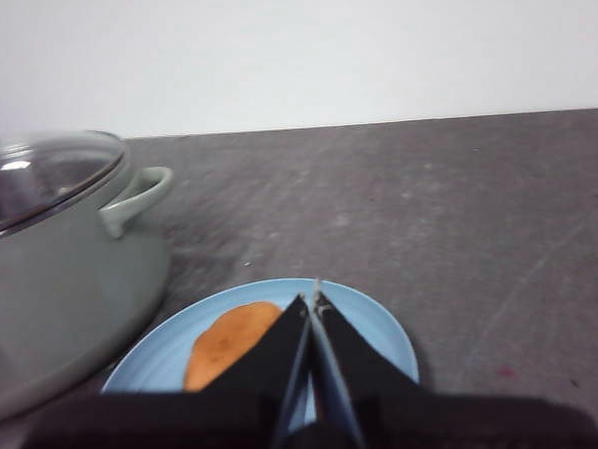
Tell me the distance from the viewpoint to the spot at pixel column 281, row 323. Reply in plain English.
=> Approximately 10.7 cm.
How far does the spot at pixel column 10, row 12 lie from the point of view of this shot? Reply in plain English.
=> Estimated at 88.4 cm.
What is the true 3D distance from the spot at pixel column 281, row 323 to the spot at pixel column 10, row 12? Reply in plain English.
=> Around 104.6 cm.
From where this photo was taken, how far away is the spot at pixel column 425, row 301? Reply in plain English.
=> 35.4 cm from the camera.
